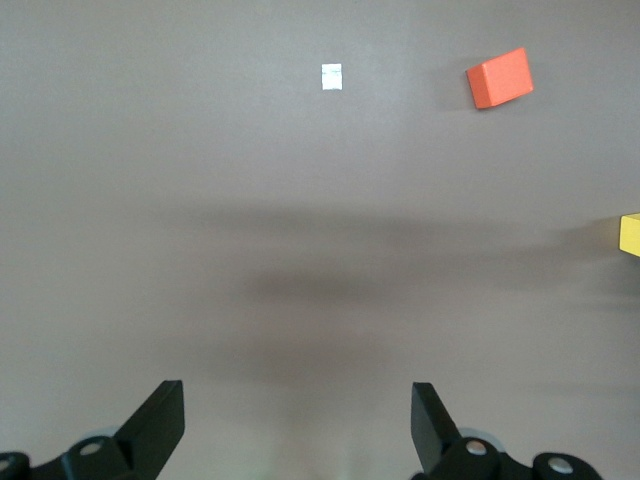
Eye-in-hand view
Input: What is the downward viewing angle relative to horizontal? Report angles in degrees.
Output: around 75°
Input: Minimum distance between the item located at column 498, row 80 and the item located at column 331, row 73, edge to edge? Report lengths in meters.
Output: around 0.151 m
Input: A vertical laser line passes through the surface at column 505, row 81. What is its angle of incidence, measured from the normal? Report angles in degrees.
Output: around 2°
